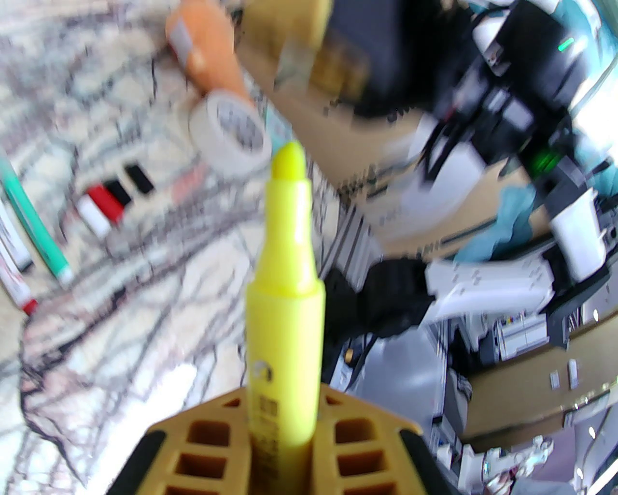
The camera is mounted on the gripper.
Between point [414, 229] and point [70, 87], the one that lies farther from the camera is point [414, 229].
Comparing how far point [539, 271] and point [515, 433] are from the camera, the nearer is point [539, 271].
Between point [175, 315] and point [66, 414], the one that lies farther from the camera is point [175, 315].
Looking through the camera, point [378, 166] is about 24 inches away.
